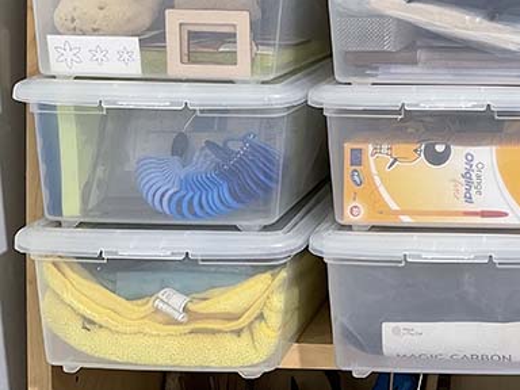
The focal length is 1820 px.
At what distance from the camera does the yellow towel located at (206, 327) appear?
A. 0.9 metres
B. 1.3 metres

B. 1.3 metres

